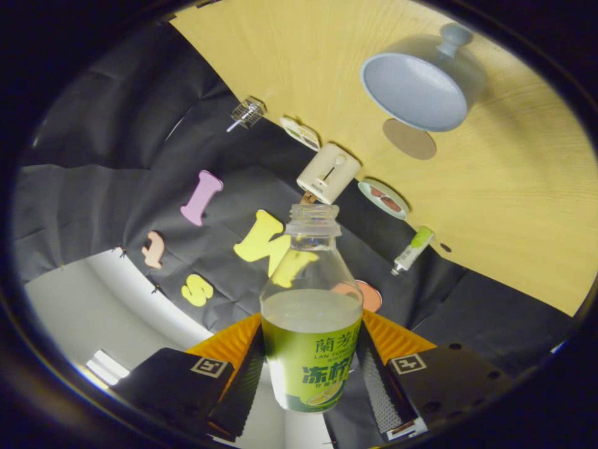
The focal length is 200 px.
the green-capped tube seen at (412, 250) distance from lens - 56.8 centimeters.
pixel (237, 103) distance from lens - 77.0 centimeters.
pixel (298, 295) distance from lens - 8.4 centimeters.
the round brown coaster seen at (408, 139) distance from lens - 27.5 centimeters.
